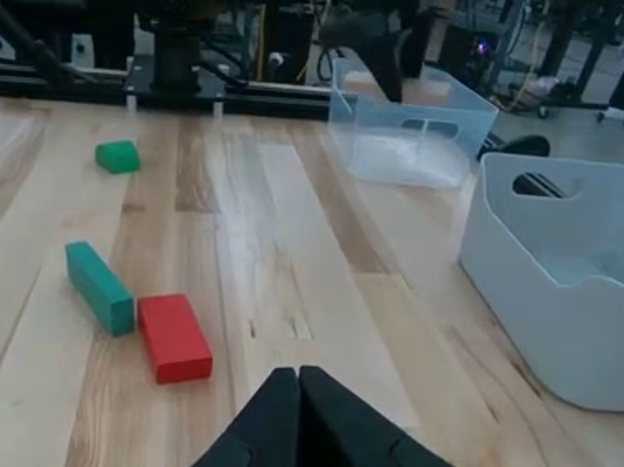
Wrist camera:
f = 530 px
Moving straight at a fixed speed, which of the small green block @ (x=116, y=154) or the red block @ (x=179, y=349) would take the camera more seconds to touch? the small green block
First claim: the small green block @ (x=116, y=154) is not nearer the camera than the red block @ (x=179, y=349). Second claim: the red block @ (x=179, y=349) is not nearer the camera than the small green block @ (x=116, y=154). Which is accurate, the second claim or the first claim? the first claim
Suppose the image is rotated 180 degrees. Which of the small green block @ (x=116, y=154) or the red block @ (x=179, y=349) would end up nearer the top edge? the red block
